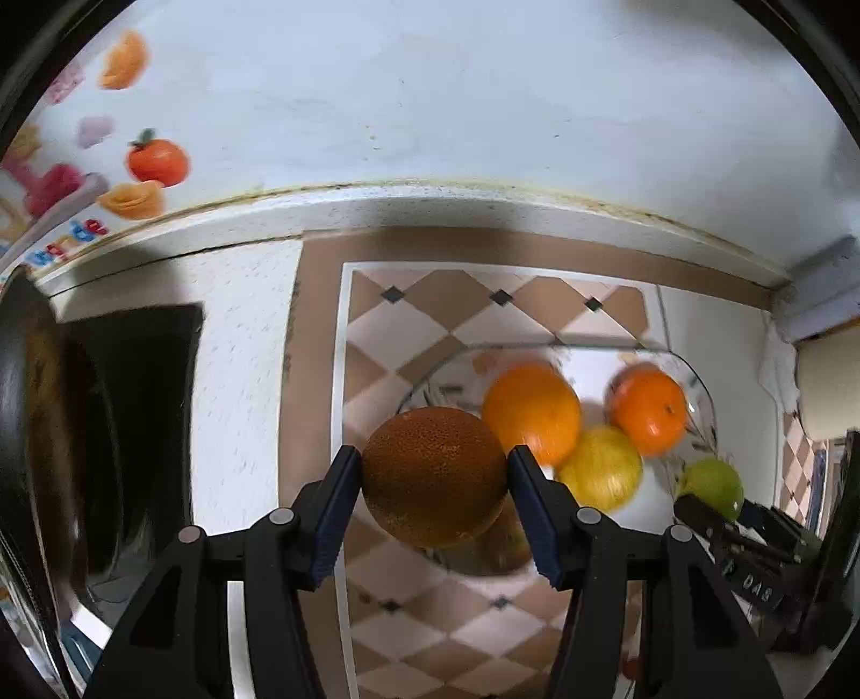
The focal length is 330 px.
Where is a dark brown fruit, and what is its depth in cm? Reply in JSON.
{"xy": [434, 466], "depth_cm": 9.7}
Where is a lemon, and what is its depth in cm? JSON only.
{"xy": [601, 471], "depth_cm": 16.8}
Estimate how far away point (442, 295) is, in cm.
24.8
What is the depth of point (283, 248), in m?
0.251
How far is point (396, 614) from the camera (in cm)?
19.7
